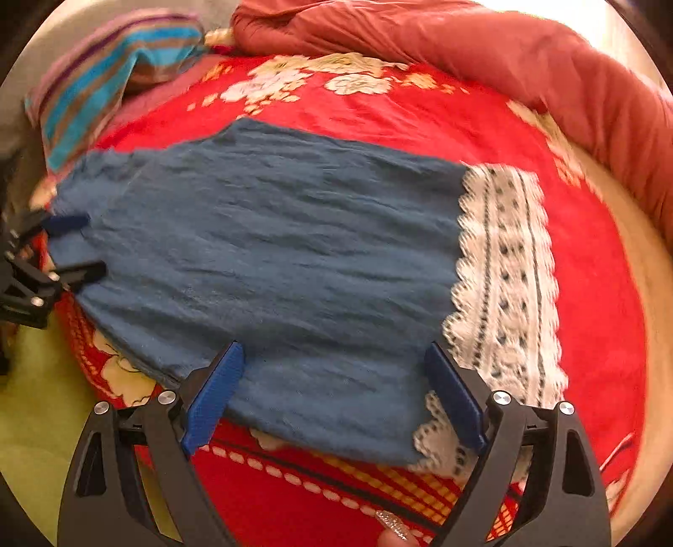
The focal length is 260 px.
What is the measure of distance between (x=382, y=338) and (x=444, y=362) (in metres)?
0.032

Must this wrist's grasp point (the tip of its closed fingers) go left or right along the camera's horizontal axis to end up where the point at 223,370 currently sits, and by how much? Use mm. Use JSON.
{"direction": "left", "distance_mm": 44}

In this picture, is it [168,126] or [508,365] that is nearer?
[508,365]

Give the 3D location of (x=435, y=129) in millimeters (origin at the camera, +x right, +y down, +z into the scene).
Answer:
(117, -171, 246)

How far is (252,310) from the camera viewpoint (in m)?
0.118

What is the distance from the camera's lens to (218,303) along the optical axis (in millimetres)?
121

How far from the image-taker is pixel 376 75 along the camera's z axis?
356 millimetres

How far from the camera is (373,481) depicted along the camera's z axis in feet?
0.270

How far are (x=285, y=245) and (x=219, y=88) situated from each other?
480 millimetres

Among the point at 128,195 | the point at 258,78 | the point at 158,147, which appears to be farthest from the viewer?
the point at 258,78

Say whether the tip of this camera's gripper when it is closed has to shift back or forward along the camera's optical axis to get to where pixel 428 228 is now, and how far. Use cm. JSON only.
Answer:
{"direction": "forward", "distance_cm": 2.1}

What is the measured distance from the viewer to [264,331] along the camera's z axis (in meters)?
0.113

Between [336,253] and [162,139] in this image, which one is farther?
[162,139]

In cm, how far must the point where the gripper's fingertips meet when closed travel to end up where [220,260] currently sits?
8.1

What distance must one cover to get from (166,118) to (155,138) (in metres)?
0.086

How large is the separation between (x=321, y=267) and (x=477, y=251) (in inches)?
3.67

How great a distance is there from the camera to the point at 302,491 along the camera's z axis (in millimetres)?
81

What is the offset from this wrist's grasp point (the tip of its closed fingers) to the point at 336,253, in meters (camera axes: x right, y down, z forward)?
(0.000, -0.050, 0.014)

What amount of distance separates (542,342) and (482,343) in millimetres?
34

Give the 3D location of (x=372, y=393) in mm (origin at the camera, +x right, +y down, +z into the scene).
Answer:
(16, 49, 100)

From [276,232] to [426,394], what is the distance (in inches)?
4.71

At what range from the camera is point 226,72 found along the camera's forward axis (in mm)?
472

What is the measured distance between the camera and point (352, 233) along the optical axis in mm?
151

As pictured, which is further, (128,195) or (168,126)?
(168,126)

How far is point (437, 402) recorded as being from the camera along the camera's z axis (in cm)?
9.1

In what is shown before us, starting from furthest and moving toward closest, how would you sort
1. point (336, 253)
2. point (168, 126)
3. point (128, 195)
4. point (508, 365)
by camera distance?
point (168, 126) → point (128, 195) → point (336, 253) → point (508, 365)

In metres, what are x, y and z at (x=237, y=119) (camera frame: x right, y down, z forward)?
(-0.102, -0.167, 0.223)
